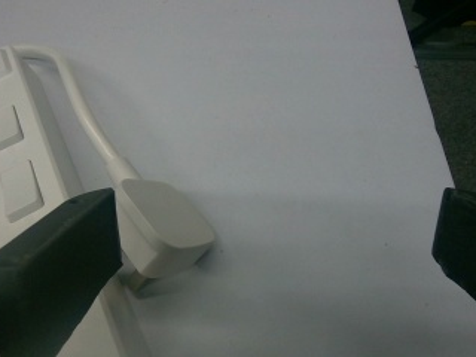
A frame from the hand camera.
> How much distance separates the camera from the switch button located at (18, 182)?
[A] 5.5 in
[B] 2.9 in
A
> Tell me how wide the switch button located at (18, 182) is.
0.6 in.
